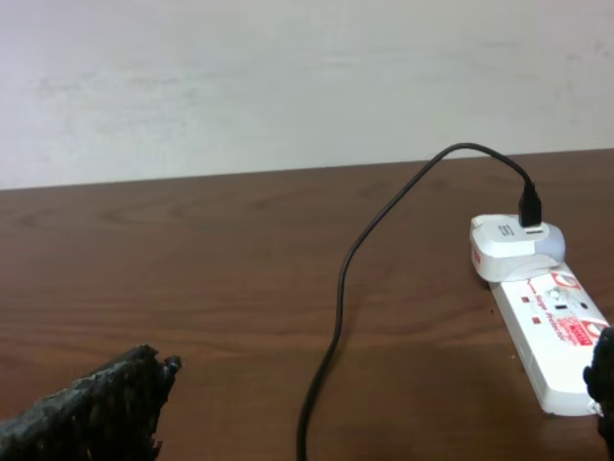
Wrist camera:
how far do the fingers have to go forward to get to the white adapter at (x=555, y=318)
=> Something like 17.8 cm.
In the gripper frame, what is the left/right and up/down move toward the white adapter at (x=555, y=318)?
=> Go 13.5 cm right and 11.8 cm down.
